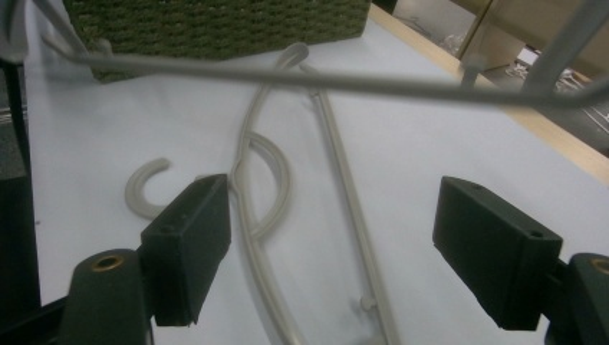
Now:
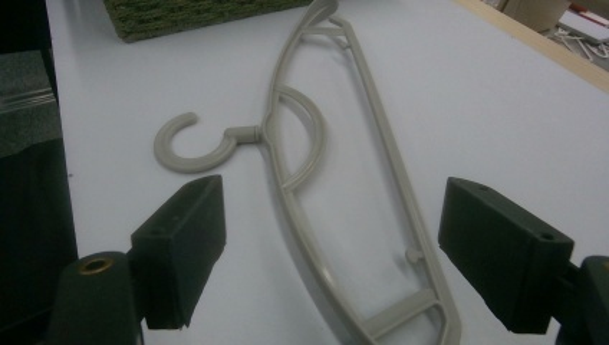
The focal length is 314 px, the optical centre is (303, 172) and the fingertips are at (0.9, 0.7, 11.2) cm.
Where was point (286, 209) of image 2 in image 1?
[251, 256]
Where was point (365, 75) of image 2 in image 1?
[330, 123]
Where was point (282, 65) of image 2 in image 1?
[254, 110]
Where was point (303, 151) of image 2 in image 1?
[270, 198]
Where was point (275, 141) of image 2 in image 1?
[243, 188]
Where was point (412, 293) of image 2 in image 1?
[366, 339]
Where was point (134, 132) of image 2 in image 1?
[105, 178]
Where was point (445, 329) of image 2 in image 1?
out of view
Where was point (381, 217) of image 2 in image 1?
[340, 264]
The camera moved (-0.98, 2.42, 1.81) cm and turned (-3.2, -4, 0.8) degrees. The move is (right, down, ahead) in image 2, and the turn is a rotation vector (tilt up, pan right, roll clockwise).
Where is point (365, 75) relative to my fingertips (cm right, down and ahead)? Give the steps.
Same point in image 1: (330, 123)
Lens distortion: small
With the camera's turn undone = (330, 123) rotated by (3.2, 4, -0.8) degrees = (352, 104)
Shift in y = 104 - 75 = 29 px
Pixels from centre = 104 - 172 = -68 px
Depth = (focal length * move down - pixels from centre * move ahead) / shift = (314 * 2.42 - (-68) * 1.81) / 29 = (759.88 - (-123.08)) / 29 = 882.96 / 29 = 30.4 cm
Right of the camera = (x - centre x) * depth / focal length = (365 - 303) * 30.4 / 314 = 6.0 cm
Down from the camera = (y - centre y) * depth / focal length = (75 - 172) * 30.4 / 314 = -9.4 cm
From the fingertips = (right, down, depth) - fingertips = (6.0, -9.4, 30.4) - (0.9, 0.7, 11.2) = (5.1, -10.1, 19.2) cm
If I closed now, would that point be between the fingertips? no
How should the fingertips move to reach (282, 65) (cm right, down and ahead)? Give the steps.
Same point in image 1: (254, 110)
Lens distortion: small
With the camera's turn undone = (254, 110) rotated by (3.2, 4, -0.8) degrees = (275, 93)
Shift in y = 93 - 65 = 28 px
Pixels from centre = 93 - 172 = -79 px
Depth = (focal length * move down - pixels from centre * move ahead) / shift = (314 * 2.42 - (-79) * 1.81) / 28 = (759.88 - (-142.99)) / 28 = 902.87 / 28 = 32.2 cm
Right of the camera = (x - centre x) * depth / focal length = (282 - 303) * 32.2 / 314 = -2.2 cm
Down from the camera = (y - centre y) * depth / focal length = (65 - 172) * 32.2 / 314 = -11.0 cm
From the fingertips = (right, down, depth) - fingertips = (-2.2, -11.0, 32.2) - (0.9, 0.7, 11.2) = (-3.1, -11.7, 21.0) cm
If I closed now, would that point be between the fingertips? no
